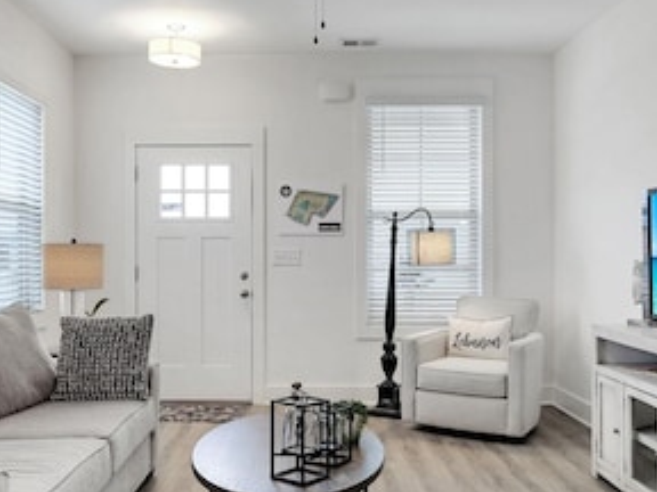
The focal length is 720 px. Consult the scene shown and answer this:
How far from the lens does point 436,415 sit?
4642 mm

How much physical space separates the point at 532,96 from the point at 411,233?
1.45m

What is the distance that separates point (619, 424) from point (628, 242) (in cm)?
132

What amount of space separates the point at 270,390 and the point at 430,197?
6.36 ft

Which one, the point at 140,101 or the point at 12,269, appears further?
the point at 140,101

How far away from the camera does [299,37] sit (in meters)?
5.16

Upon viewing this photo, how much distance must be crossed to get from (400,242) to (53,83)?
9.15 feet

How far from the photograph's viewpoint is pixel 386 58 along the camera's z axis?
18.3 ft

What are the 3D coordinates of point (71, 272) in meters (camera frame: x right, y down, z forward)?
(-1.52, 0.16, 4.20)

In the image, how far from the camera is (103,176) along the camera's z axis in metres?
5.58

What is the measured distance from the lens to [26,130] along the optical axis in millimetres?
4642

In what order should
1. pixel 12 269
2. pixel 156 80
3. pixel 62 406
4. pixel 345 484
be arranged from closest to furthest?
1. pixel 345 484
2. pixel 62 406
3. pixel 12 269
4. pixel 156 80

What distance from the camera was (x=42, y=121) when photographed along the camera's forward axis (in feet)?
16.0

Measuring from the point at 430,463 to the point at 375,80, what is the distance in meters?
2.93

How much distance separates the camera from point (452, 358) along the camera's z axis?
16.1 ft

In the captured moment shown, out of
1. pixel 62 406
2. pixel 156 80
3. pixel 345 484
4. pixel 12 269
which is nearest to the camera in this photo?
pixel 345 484

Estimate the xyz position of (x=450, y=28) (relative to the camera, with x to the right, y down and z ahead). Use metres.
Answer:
(0.81, -1.47, 4.99)

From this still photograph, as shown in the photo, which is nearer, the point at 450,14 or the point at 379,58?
the point at 450,14

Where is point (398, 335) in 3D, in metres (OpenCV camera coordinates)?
(0.53, 0.70, 5.61)

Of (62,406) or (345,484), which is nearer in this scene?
(345,484)

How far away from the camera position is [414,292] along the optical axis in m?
5.64

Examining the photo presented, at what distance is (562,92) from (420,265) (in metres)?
1.70

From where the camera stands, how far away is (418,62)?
5.62 meters
